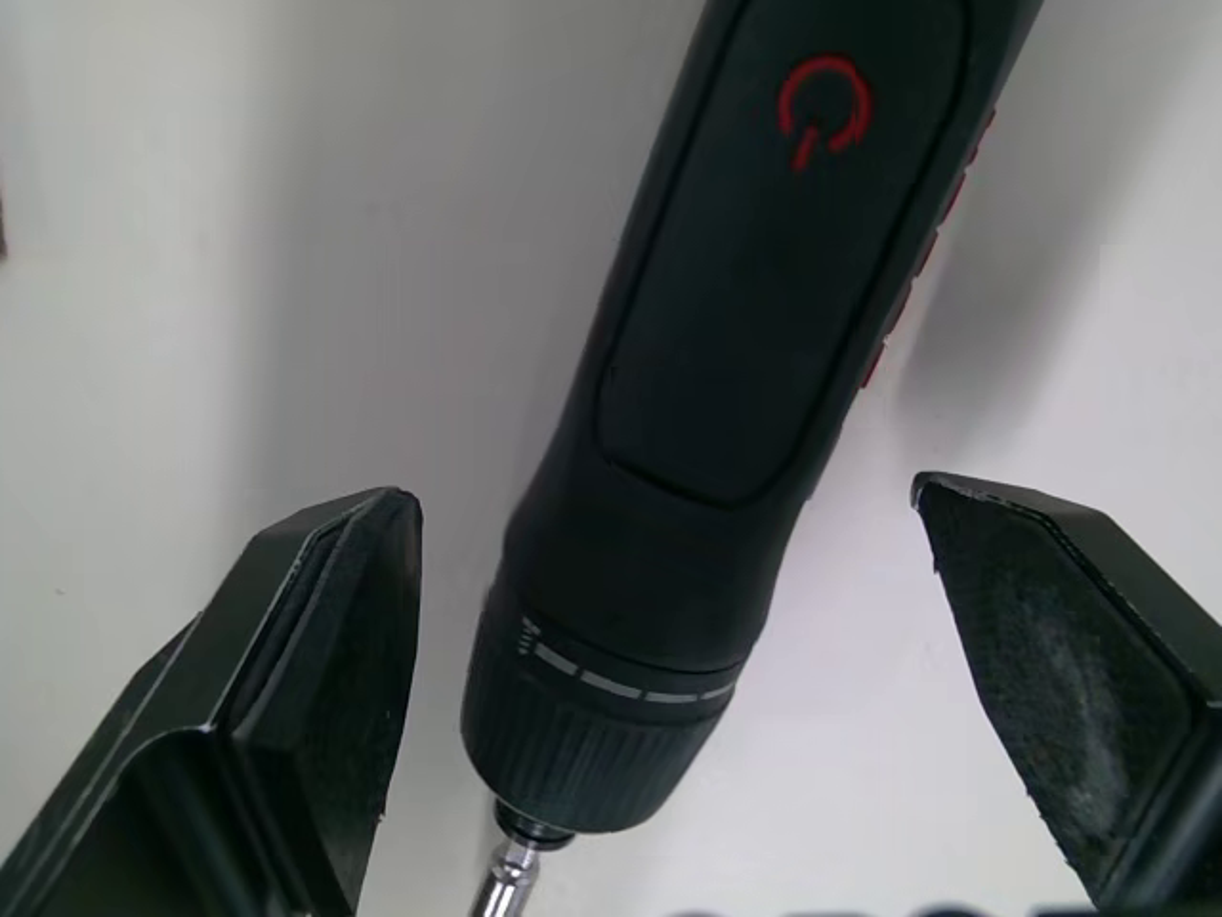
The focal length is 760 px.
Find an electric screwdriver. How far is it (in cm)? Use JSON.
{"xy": [825, 123], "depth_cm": 8.0}
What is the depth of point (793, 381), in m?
0.09
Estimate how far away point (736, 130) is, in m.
0.08
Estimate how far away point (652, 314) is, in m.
0.09
